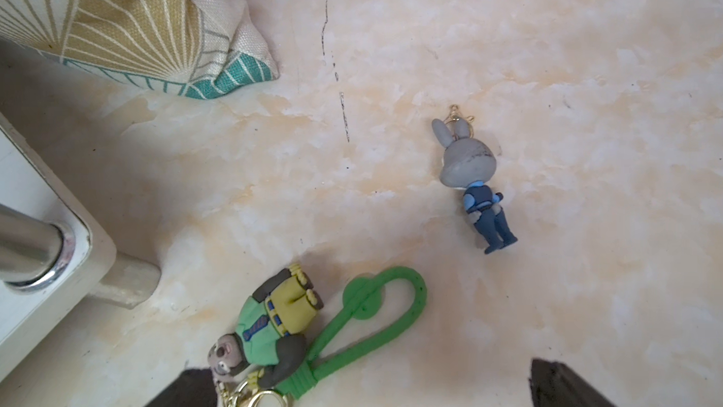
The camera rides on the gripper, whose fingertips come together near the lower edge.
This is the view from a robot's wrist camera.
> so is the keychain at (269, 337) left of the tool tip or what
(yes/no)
yes
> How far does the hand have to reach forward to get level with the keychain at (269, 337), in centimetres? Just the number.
7
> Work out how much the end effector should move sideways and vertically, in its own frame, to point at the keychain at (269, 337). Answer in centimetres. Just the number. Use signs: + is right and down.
(-5, 5)
